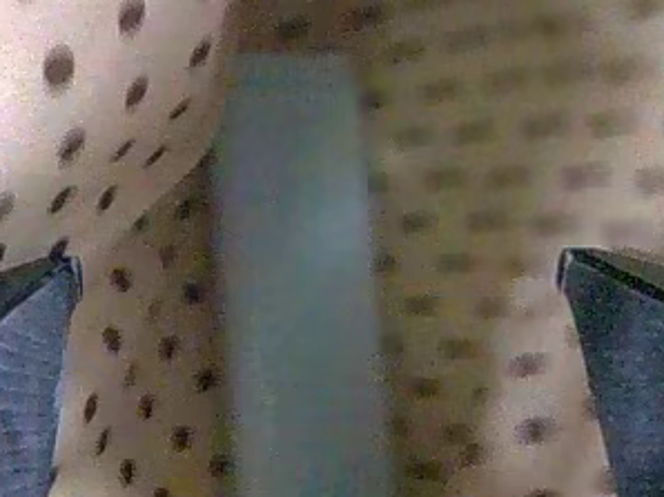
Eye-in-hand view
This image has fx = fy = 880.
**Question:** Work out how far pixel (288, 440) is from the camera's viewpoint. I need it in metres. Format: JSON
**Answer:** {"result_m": 0.143}

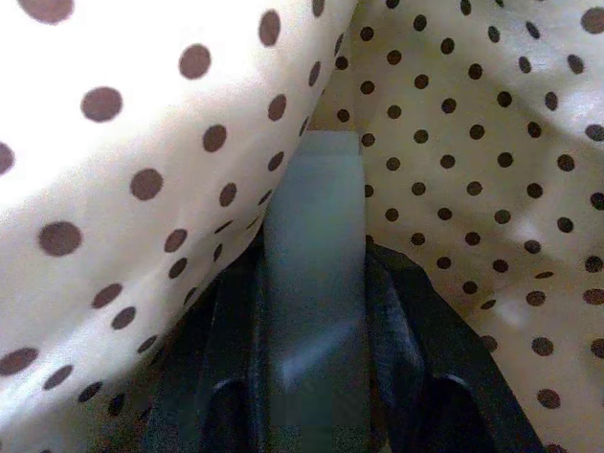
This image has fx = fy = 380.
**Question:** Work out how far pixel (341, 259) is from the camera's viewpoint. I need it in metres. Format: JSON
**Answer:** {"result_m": 0.085}

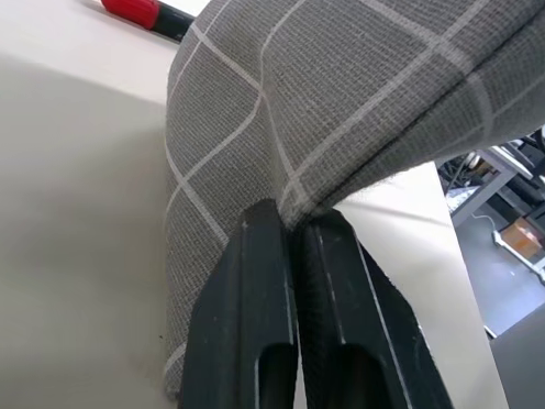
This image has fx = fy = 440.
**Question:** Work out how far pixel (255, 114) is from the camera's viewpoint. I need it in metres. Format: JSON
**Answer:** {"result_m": 0.116}

